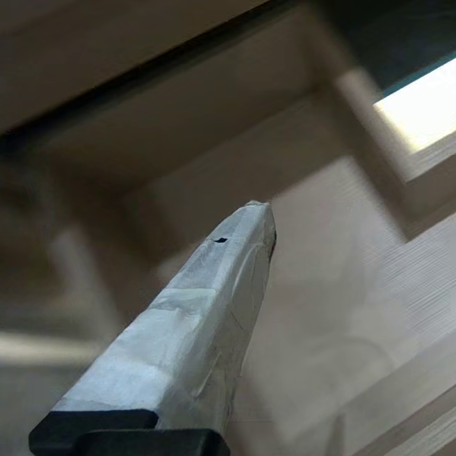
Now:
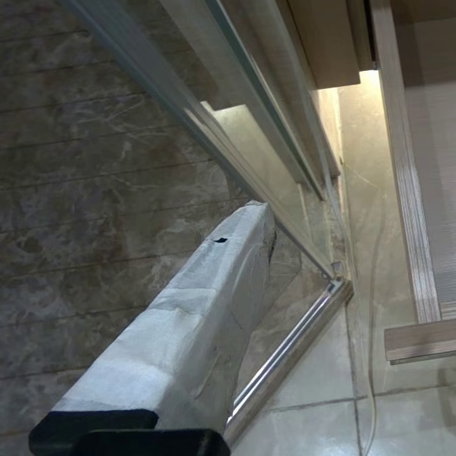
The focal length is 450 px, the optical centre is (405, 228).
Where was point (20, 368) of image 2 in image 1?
out of view
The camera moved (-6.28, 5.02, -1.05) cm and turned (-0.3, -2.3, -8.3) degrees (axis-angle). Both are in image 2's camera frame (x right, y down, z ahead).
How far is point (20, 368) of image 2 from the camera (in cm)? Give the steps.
In image 1: out of view, so can't triangulate
Depth ≈ 58.5 cm
